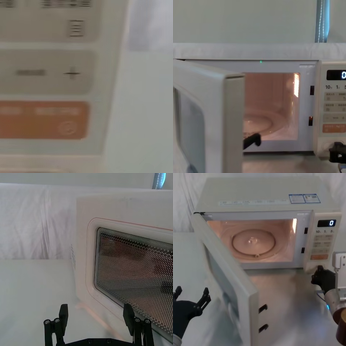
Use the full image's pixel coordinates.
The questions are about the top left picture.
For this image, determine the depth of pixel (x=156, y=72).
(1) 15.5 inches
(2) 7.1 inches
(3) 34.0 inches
(1)

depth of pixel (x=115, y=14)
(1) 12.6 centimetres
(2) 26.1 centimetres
(1)

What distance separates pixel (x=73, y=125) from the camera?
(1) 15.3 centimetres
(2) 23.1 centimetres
(1)

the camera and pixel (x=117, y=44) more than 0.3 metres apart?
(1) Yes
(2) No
(2)

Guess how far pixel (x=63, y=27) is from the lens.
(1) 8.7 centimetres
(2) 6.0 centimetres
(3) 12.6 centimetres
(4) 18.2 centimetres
(3)

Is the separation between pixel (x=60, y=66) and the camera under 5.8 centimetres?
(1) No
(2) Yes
(1)

